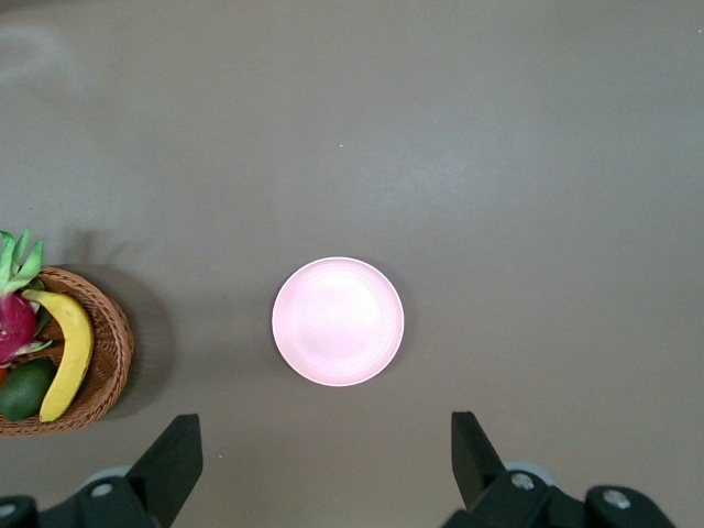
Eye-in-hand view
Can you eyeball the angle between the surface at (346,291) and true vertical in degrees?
89 deg
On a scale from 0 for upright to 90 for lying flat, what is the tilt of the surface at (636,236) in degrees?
90 deg
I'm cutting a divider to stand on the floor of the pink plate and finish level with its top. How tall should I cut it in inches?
0.6 inches
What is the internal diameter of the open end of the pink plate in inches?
7.1 inches
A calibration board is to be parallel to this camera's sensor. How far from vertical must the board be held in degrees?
85 deg
